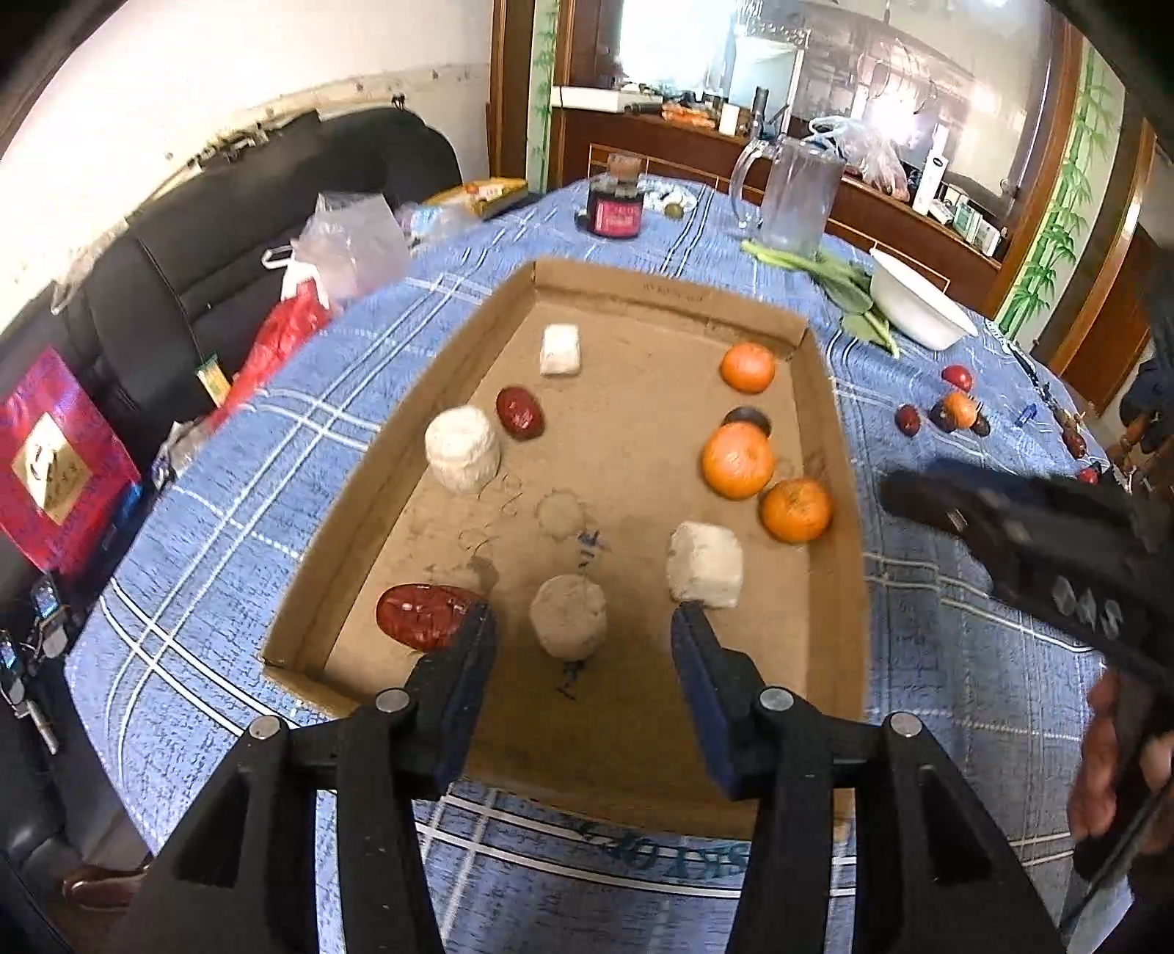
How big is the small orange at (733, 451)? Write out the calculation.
Actual size ≈ 3.6 cm
Endpoints: (724, 424), (748, 497)
Size in the image = sqrt((748 - 724)^2 + (497 - 424)^2) = 77 px
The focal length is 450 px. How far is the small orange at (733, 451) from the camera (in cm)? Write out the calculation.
Depth = focal length * actual size / size in the image = 450 * 3.6 / 77 = 21.0 cm
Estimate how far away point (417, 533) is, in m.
0.192
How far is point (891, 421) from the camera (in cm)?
27.7
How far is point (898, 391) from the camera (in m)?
0.305
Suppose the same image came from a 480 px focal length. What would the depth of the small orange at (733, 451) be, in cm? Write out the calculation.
Depth = focal length * actual size / size in the image = 480 * 3.6 / 77 = 22.4 cm
